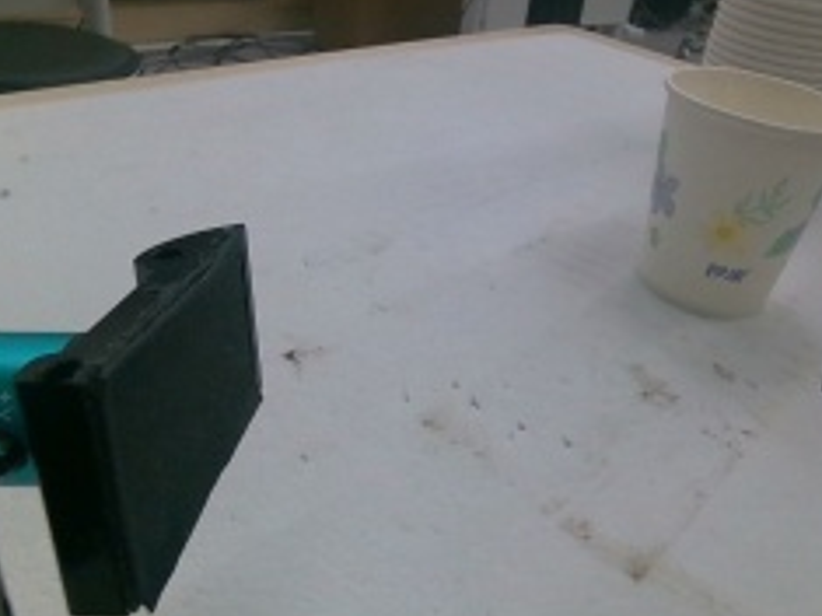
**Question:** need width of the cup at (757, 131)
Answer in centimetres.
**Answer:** About 5.5 centimetres

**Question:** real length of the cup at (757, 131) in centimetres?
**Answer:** About 10.0 centimetres

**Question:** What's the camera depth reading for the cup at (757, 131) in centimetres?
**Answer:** About 25.0 centimetres

